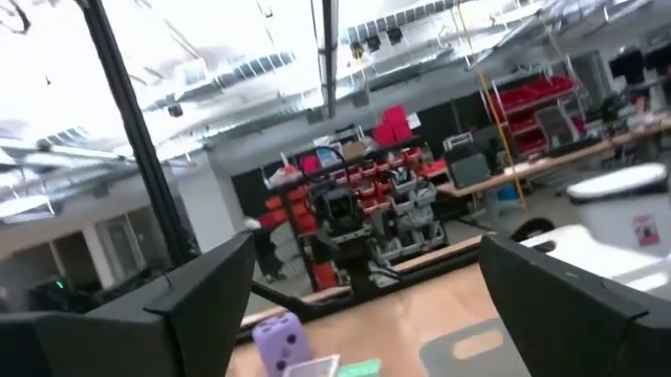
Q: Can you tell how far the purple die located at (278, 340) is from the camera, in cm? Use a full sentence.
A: The z-distance from the camera to the purple die located at (278, 340) is 56.6 centimetres.
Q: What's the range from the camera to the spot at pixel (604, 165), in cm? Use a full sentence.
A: The range from the camera to the spot at pixel (604, 165) is 343.5 centimetres.
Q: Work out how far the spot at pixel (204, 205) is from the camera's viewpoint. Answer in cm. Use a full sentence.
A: The distance between the lens and the spot at pixel (204, 205) is 505.3 centimetres.
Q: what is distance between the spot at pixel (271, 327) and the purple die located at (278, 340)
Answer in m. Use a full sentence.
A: The spot at pixel (271, 327) and the purple die located at (278, 340) sit about 0.027 metres from each other.
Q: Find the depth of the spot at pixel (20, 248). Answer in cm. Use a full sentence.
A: Seen from the camera, the spot at pixel (20, 248) lies at a depth of 424.0 centimetres.
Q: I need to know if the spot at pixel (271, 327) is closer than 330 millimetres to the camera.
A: no
